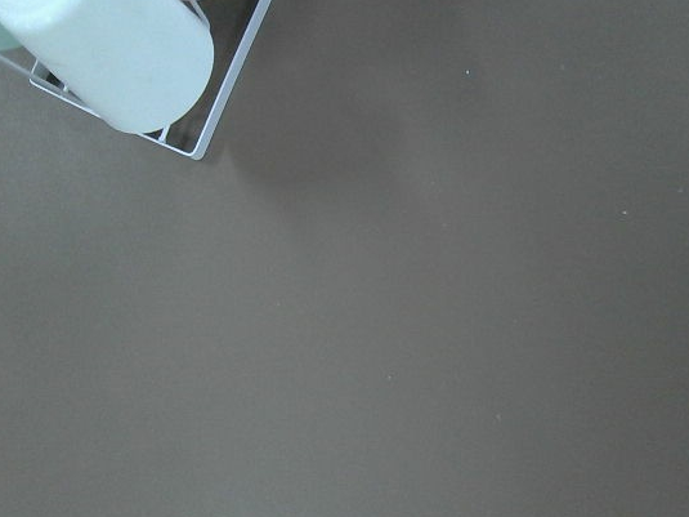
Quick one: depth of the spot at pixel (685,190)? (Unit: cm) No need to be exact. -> ~37 cm
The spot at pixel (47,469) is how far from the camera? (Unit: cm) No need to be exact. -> ~42 cm
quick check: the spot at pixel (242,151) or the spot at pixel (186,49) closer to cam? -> The spot at pixel (186,49)
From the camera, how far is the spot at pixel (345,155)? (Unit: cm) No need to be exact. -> ~40 cm
